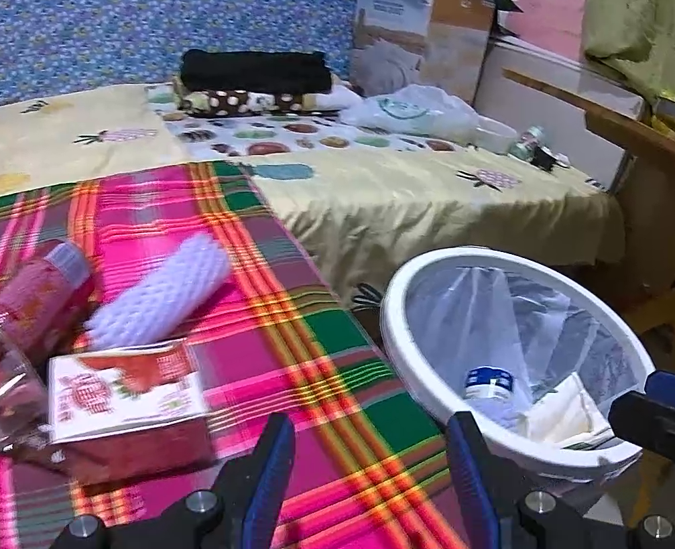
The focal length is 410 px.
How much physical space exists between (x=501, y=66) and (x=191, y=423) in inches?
59.07

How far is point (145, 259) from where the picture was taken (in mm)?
298

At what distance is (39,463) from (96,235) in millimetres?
215

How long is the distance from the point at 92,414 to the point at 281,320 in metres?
0.142

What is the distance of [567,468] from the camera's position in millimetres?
188

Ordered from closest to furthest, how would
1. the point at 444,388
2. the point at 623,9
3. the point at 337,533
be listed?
the point at 337,533 → the point at 444,388 → the point at 623,9

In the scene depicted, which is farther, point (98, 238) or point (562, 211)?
point (562, 211)

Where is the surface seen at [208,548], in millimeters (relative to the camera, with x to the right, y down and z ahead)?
(-26, 51, 63)

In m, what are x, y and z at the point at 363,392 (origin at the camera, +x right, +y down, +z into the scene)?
(0.014, 0.066, 0.227)

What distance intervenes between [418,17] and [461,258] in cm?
105.0

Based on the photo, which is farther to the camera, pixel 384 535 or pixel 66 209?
pixel 66 209

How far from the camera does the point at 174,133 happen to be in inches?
32.74

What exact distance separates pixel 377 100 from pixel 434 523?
3.665 feet

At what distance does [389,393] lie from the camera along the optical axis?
229 millimetres

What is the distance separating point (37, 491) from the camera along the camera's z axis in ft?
0.448

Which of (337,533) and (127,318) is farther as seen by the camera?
(127,318)

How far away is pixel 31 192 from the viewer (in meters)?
0.358

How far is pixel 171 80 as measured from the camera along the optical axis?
121.1 centimetres

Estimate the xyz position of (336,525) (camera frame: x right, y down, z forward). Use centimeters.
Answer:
(-0.2, 10.9, 15.7)

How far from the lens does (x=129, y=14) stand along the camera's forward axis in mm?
1006

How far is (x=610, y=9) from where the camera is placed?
2.602 feet

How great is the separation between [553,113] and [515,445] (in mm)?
1275

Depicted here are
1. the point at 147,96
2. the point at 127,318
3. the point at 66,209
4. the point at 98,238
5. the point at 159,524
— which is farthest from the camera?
the point at 147,96
